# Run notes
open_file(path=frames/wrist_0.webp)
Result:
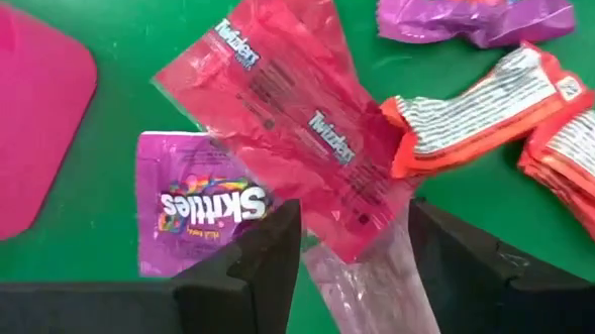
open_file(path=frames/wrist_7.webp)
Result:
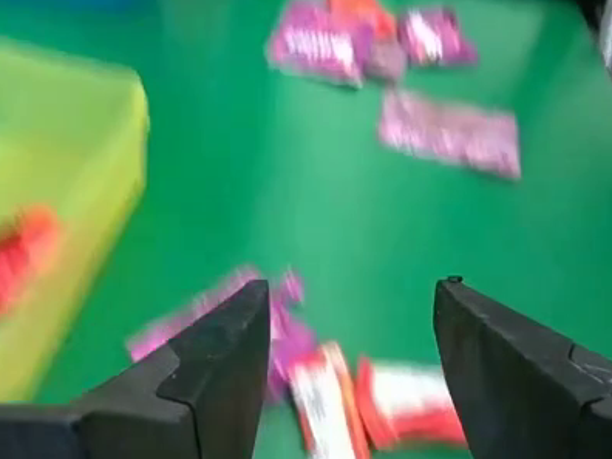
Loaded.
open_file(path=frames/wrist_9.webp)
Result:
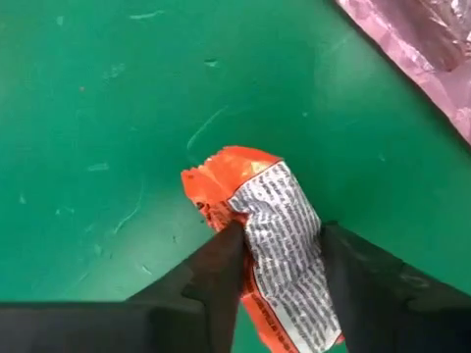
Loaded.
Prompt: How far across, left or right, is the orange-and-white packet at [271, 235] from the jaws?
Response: 5 mm left

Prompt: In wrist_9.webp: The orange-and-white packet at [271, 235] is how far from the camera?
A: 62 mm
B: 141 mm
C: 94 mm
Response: C: 94 mm

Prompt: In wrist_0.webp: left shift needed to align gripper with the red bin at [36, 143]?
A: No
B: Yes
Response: B: Yes

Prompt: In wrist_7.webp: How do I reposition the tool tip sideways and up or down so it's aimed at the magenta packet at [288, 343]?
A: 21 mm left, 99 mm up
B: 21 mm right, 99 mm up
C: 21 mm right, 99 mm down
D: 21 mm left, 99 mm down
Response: D: 21 mm left, 99 mm down

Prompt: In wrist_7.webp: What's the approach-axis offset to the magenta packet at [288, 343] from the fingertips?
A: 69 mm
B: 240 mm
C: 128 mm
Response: C: 128 mm

